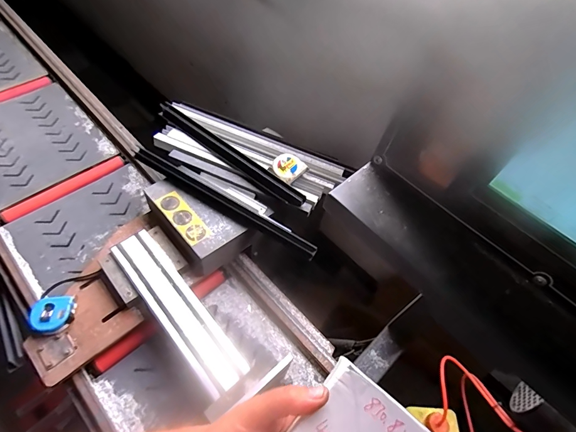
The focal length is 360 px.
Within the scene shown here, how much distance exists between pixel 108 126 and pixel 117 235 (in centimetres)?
39.3

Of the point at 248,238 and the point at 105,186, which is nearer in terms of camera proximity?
the point at 248,238

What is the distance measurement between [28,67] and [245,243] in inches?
39.10

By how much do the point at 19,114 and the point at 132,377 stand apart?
835 mm

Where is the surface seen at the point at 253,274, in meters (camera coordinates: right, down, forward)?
(-0.080, 0.133, 0.818)

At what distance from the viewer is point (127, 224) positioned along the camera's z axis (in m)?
0.830

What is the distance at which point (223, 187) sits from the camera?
0.802 meters

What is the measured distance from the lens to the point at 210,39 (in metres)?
1.864

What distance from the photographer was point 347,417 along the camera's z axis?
10.60 inches

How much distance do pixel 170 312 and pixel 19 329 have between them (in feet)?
0.905

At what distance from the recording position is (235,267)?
31.77 inches

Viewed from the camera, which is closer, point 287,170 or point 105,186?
point 287,170

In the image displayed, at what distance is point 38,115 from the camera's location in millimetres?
1031

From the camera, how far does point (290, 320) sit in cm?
75.1

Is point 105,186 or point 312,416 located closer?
point 312,416

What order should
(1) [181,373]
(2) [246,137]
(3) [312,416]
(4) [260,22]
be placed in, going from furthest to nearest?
(4) [260,22] > (2) [246,137] > (1) [181,373] > (3) [312,416]

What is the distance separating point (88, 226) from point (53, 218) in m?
0.092

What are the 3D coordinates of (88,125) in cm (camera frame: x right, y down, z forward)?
(-57.2, -26.0, 102.3)

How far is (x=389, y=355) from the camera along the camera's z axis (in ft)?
2.545

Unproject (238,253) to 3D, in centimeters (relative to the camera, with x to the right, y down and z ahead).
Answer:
(-11.1, 8.5, 80.2)

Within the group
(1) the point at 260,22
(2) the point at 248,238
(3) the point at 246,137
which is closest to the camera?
(2) the point at 248,238

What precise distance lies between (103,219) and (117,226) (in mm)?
46

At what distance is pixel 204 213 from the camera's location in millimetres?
766
